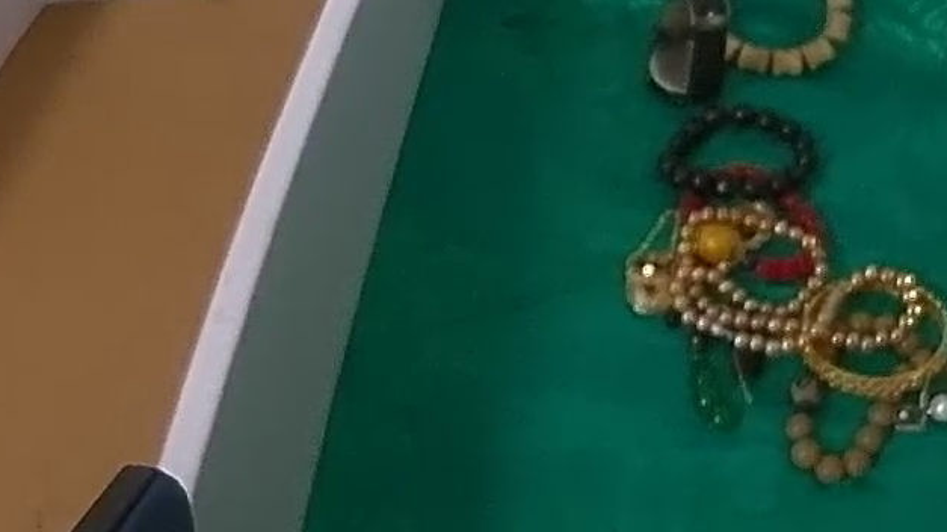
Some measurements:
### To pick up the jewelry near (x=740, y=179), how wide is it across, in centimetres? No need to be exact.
Roughly 8 cm.

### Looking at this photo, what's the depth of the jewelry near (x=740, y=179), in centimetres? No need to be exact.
About 45 cm.

